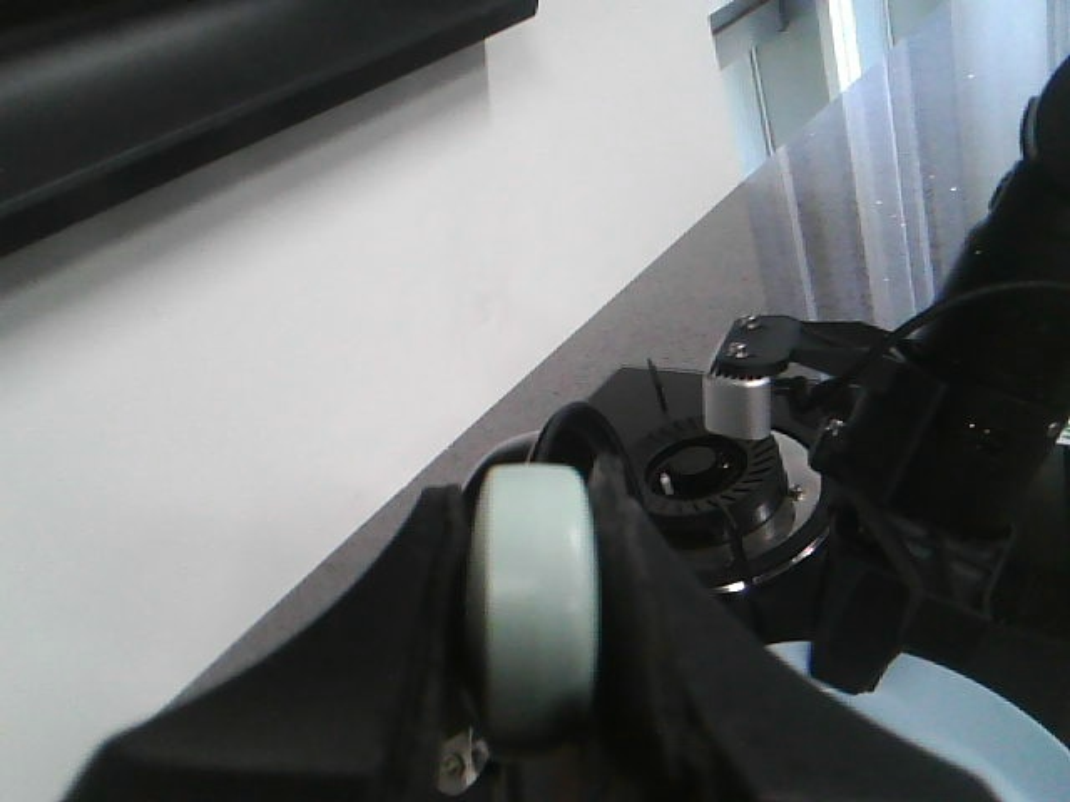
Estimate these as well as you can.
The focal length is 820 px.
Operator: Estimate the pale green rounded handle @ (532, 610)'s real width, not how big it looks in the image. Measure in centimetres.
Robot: A grasp on the pale green rounded handle @ (532, 610) requires a jaw opening of about 1.5 cm.
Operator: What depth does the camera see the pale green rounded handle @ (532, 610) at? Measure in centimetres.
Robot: The pale green rounded handle @ (532, 610) is at a depth of 8.9 cm.
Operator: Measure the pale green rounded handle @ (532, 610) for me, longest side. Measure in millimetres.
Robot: The length of the pale green rounded handle @ (532, 610) is about 34 mm.
